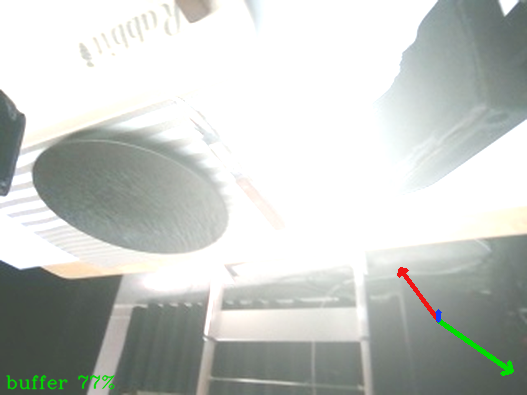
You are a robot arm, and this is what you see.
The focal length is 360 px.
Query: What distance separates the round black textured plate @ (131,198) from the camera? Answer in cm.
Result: It's roughly 38.7 cm from the lens.
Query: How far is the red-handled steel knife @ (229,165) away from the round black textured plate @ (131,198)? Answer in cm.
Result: 13.0 cm
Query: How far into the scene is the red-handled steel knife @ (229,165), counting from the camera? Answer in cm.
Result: The red-handled steel knife @ (229,165) sits about 33.6 cm away.
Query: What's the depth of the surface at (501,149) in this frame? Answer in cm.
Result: Around 30.6 cm.
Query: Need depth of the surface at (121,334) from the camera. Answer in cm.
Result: Depth: 266.6 cm.
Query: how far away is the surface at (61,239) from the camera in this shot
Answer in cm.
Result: The camera is 50.4 cm from the surface at (61,239).
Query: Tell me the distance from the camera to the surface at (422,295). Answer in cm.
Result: It's roughly 163.5 cm from the lens.
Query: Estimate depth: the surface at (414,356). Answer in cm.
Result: The camera is 144.3 cm from the surface at (414,356).
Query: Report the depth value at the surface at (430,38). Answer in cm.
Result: About 6.8 cm from the camera.
